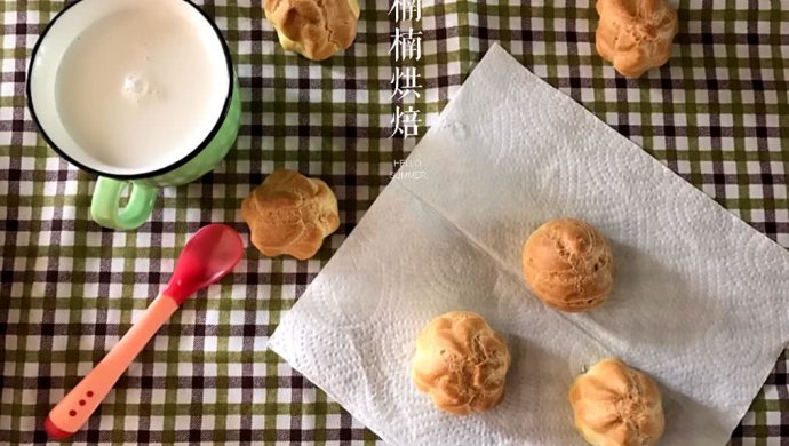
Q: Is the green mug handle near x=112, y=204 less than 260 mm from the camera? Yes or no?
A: no
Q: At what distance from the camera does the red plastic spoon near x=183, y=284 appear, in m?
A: 0.617 m
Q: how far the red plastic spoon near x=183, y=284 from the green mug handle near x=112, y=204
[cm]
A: 6.7 cm
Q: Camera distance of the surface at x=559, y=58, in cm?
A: 64.6 cm
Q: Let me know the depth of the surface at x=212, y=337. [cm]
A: 62.4 cm
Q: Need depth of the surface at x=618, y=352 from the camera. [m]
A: 0.625 m
